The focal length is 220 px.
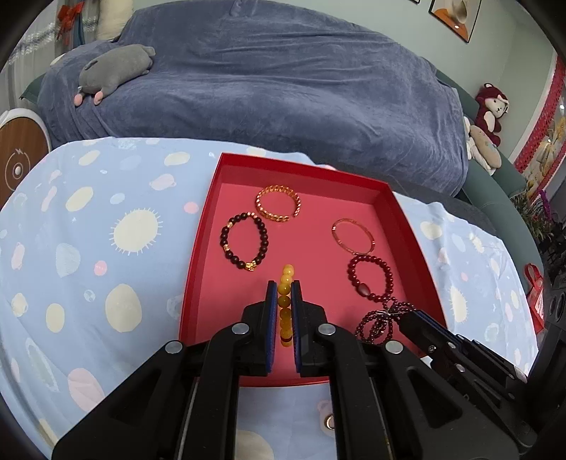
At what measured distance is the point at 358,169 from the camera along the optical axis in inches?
15.97

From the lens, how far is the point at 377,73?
0.893 m

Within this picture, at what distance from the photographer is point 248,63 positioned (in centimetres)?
82.1

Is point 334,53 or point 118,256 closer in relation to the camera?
point 118,256

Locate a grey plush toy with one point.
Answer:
[113,70]

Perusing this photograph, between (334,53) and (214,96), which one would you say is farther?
(334,53)

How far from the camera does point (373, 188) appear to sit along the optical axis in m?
0.303

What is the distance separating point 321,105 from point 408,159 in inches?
17.88

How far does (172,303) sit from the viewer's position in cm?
17.4

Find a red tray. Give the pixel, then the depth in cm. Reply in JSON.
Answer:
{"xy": [226, 170], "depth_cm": 26.6}

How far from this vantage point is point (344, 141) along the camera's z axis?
759 millimetres

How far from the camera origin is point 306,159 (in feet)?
1.177

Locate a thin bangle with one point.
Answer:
(352,236)

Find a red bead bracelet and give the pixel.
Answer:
(369, 277)

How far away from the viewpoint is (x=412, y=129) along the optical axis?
0.864 metres

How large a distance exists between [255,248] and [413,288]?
0.192 meters

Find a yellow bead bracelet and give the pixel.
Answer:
[285,304]

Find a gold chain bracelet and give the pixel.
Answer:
[278,208]

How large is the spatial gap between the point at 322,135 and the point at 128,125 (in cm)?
74.0

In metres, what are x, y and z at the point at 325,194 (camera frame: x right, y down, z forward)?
(0.062, -0.051, 0.308)

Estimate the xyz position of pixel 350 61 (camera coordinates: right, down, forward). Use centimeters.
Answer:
(35.8, -89.7, 86.5)

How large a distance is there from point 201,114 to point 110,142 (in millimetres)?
409

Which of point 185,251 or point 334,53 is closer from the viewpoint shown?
point 185,251
